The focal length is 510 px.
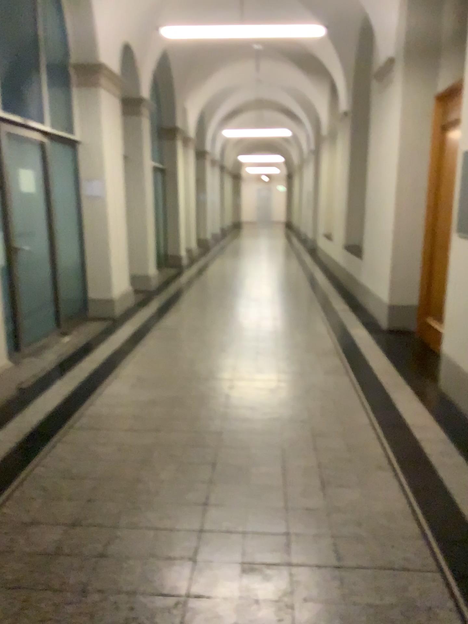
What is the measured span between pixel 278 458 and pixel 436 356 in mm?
2287

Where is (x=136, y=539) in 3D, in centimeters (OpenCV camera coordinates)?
(-43, 104, 229)

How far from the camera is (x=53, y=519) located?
7.99ft

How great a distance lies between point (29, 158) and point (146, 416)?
2940 millimetres

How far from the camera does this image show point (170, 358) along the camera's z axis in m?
4.74

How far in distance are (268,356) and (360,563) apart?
2746 millimetres

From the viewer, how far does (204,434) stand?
3301 millimetres

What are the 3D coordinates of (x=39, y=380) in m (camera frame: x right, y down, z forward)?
(-1.61, 0.62, 4.28)

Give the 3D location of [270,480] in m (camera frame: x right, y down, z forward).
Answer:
(0.20, 0.94, 2.75)

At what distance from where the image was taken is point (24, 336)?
189 inches

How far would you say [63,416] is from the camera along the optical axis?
3.56 metres

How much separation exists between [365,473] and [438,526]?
20.6 inches

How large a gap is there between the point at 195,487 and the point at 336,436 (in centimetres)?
104

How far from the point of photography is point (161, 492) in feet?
8.69

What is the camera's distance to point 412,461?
118 inches

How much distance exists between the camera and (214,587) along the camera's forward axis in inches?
78.9

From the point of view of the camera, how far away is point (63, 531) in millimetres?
2342

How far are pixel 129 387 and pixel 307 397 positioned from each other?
1.39 meters
